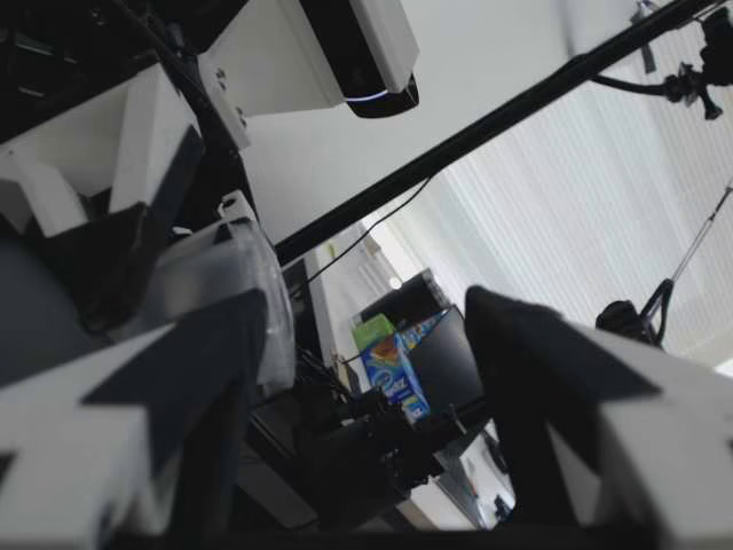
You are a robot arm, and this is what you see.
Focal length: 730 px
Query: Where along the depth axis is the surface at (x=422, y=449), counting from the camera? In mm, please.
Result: 698 mm
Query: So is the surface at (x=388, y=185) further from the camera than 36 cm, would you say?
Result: Yes
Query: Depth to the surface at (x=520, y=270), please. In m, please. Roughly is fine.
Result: 2.08 m
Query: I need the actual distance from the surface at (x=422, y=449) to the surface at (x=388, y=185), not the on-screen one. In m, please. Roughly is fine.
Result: 0.26 m
